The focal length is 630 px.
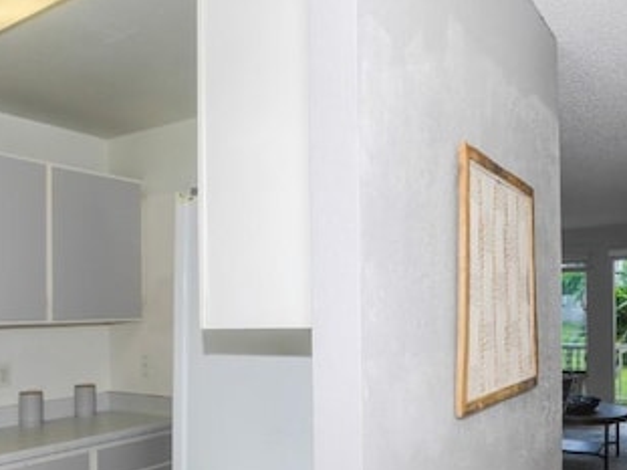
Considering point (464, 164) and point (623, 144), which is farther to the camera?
point (623, 144)

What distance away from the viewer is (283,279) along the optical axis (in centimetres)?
130

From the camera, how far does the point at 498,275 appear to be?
1664mm

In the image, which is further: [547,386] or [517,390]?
[547,386]

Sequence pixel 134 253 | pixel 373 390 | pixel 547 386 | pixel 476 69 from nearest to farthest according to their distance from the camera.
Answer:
pixel 373 390 < pixel 476 69 < pixel 547 386 < pixel 134 253

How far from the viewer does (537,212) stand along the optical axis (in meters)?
2.11

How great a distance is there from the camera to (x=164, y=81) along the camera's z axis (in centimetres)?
306

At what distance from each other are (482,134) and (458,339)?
57cm

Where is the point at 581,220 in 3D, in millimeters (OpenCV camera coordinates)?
(3070, -156, 6970)

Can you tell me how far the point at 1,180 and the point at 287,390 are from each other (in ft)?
6.59

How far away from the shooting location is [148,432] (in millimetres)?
3134

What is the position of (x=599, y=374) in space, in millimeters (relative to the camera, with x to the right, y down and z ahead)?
(3426, 1660, 7095)

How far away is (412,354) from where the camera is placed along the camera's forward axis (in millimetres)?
1261

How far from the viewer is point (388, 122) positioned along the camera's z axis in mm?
1226

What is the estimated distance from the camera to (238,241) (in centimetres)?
138

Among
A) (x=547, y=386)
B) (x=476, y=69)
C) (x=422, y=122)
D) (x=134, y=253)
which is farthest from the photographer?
(x=134, y=253)

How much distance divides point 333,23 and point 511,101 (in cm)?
89

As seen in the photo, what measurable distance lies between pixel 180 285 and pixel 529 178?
115 centimetres

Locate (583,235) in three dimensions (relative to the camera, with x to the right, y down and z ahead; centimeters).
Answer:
(333, 0, 748)

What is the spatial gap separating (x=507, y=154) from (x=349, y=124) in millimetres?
847

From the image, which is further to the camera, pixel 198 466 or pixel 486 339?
pixel 198 466

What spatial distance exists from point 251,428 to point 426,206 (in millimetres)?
847

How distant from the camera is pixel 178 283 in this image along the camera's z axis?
1.88 metres
